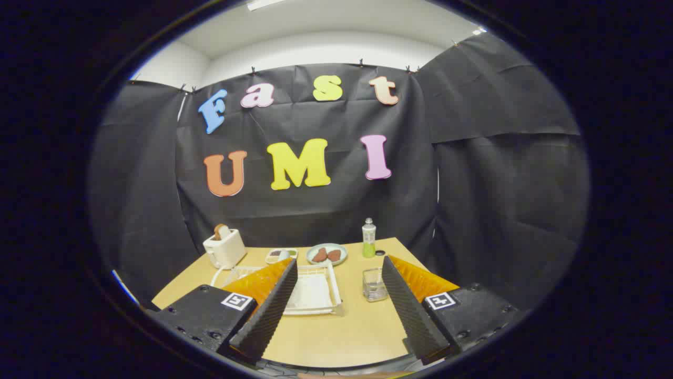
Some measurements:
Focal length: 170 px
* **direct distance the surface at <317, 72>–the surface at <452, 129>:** 97.0 centimetres
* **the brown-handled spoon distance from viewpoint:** not in frame
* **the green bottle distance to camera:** 73.4 centimetres
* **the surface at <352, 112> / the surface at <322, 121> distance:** 19.8 centimetres
